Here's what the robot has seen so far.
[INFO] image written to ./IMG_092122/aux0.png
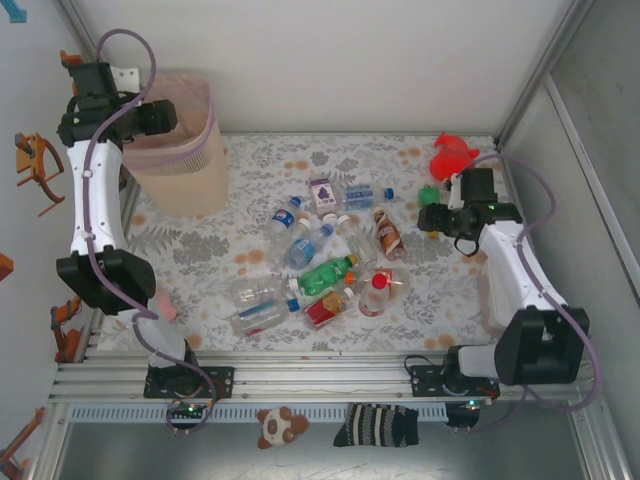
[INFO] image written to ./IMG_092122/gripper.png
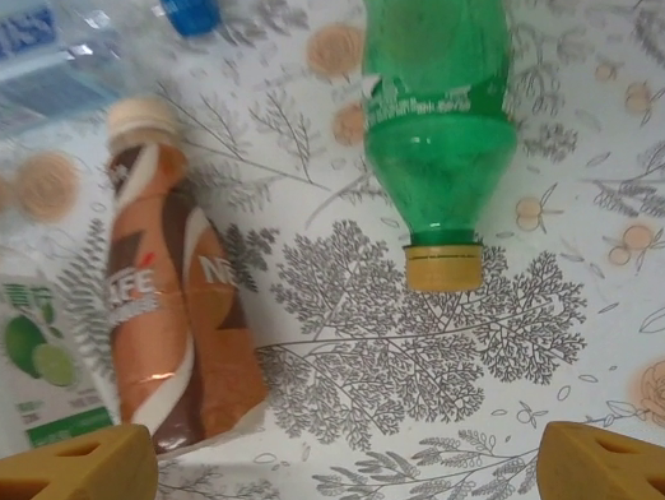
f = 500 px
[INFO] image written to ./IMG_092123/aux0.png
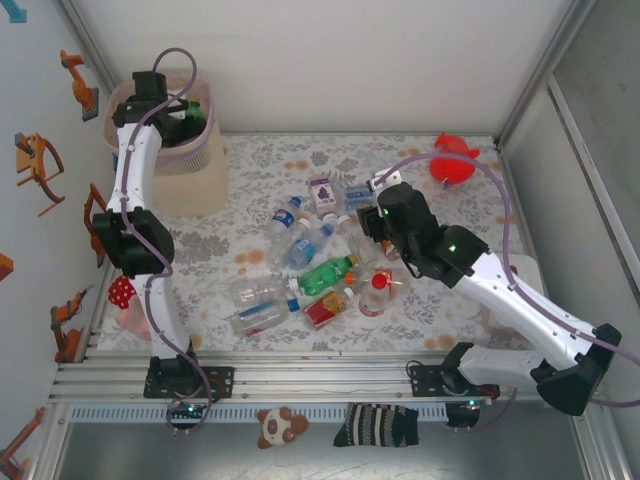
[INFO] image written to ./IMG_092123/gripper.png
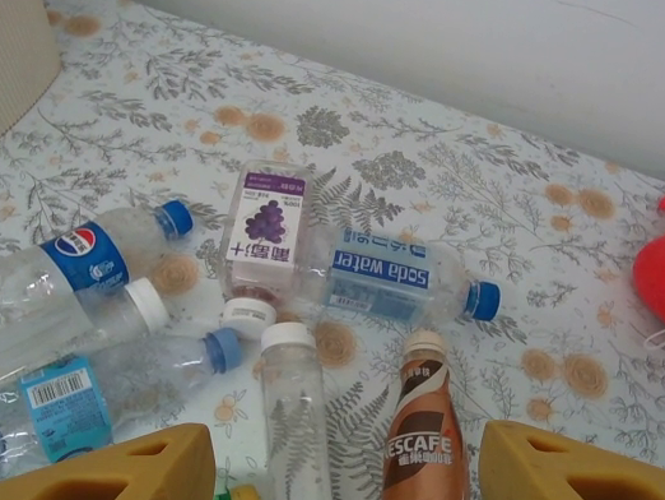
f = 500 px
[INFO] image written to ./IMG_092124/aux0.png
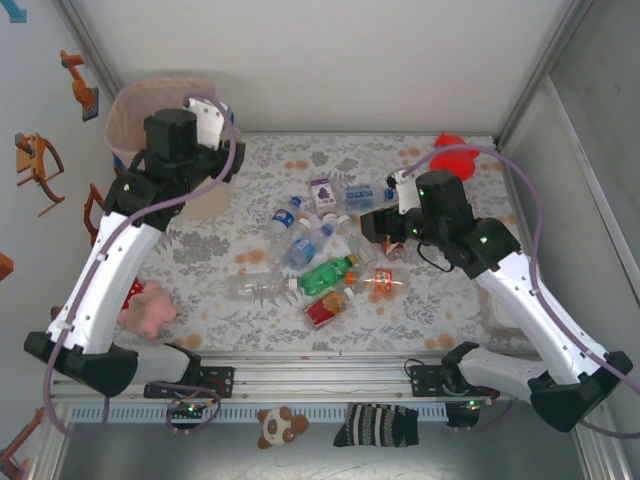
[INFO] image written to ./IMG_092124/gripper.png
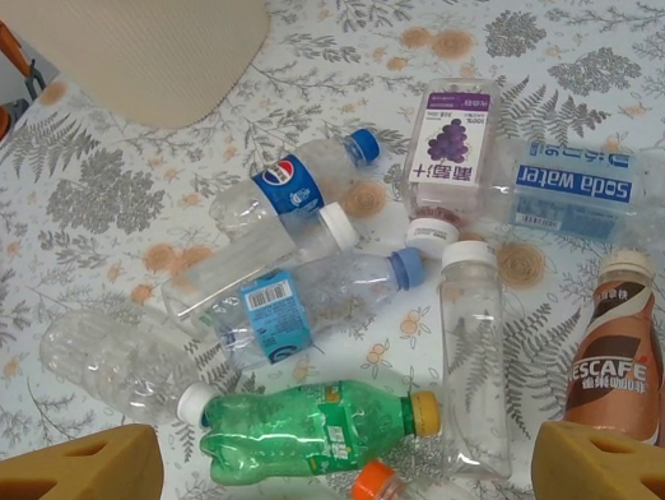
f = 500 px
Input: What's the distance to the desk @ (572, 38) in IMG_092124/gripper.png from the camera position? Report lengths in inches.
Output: 18.6 inches
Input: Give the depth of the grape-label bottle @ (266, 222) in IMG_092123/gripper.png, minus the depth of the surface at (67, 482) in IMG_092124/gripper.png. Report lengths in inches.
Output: 13.8 inches
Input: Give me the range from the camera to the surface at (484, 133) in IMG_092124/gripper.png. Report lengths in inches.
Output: 16.0 inches
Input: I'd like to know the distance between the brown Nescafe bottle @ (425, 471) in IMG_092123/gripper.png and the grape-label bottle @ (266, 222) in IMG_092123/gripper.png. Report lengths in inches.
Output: 8.9 inches
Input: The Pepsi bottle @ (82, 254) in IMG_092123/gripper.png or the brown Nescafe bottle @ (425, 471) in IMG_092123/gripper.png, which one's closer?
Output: the brown Nescafe bottle
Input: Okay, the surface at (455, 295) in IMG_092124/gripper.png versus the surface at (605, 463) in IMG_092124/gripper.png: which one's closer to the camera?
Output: the surface at (605, 463) in IMG_092124/gripper.png
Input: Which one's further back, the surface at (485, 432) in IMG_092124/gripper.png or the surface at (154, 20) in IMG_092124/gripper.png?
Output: the surface at (154, 20) in IMG_092124/gripper.png
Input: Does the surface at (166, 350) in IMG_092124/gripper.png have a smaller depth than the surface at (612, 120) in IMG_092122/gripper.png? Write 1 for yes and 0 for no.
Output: 0
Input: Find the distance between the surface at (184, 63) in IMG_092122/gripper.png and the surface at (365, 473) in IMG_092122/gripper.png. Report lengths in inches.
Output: 9.0 inches
